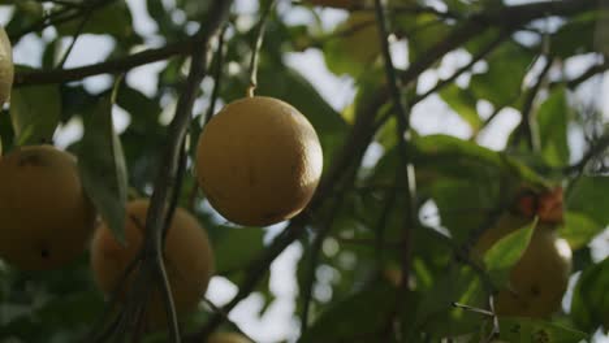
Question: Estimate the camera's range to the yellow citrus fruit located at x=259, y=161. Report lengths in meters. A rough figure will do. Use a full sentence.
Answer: The yellow citrus fruit located at x=259, y=161 has a depth from the camera of 0.86 meters.

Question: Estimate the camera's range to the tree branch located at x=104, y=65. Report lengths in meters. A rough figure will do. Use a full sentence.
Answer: The tree branch located at x=104, y=65 has a depth from the camera of 0.89 meters.

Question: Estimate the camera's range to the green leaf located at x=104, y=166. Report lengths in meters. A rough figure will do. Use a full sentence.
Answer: The green leaf located at x=104, y=166 has a depth from the camera of 0.91 meters.

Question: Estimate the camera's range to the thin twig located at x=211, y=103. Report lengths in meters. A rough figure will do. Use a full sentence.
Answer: The thin twig located at x=211, y=103 has a depth from the camera of 1.01 meters.

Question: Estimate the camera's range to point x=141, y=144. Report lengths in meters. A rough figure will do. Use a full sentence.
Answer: Point x=141, y=144 has a depth from the camera of 1.27 meters.

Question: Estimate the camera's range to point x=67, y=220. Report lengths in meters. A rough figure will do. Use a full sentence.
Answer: Point x=67, y=220 has a depth from the camera of 0.97 meters.

